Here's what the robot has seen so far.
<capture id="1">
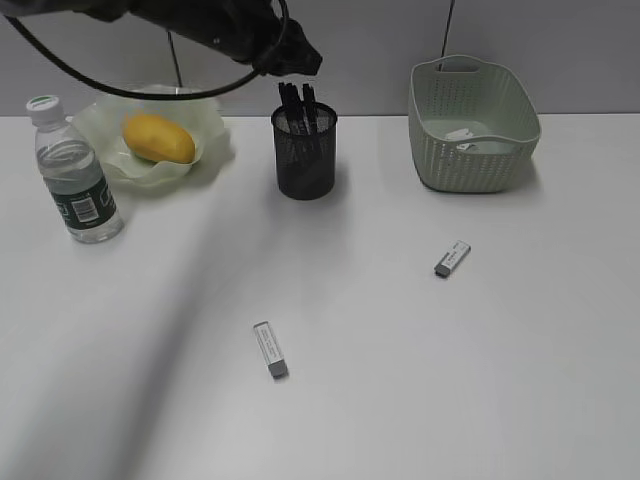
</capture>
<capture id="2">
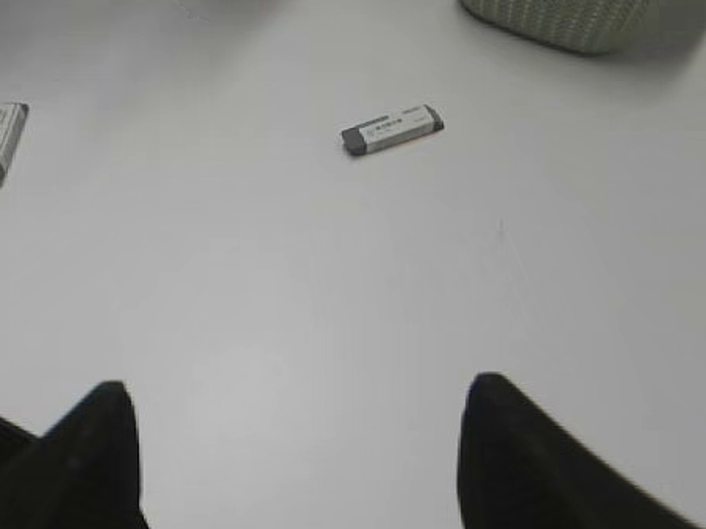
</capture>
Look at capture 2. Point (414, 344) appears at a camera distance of 38.2 centimetres.
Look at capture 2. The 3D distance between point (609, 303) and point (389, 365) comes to 12.0 centimetres.
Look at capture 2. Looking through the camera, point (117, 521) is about 10.4 centimetres away.
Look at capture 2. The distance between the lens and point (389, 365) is 37.5 centimetres.
